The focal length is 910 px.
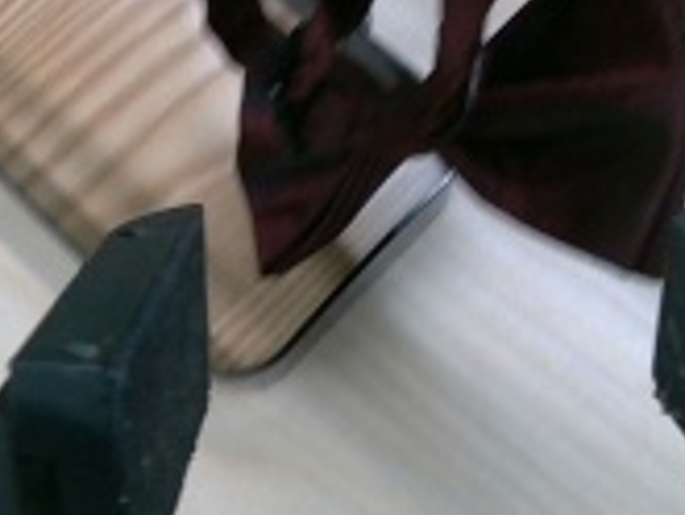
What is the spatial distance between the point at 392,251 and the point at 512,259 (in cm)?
3.5

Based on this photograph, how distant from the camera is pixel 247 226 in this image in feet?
0.84

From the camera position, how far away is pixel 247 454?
0.804 ft

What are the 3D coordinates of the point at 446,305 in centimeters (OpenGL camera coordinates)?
(3.0, -1.3, -25.6)

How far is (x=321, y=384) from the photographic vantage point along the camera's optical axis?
0.820ft

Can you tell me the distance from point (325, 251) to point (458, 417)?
0.06 metres

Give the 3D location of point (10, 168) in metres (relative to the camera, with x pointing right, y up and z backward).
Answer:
(-0.096, 0.026, -0.262)

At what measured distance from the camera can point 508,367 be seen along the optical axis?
25.1 centimetres

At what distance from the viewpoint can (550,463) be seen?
24.3 centimetres

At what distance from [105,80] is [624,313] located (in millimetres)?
166

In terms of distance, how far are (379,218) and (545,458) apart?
0.262 ft

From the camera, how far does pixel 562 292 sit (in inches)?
10.12

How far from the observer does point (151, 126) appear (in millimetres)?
265

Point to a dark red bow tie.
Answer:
(496, 105)

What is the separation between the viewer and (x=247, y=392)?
25.0 cm
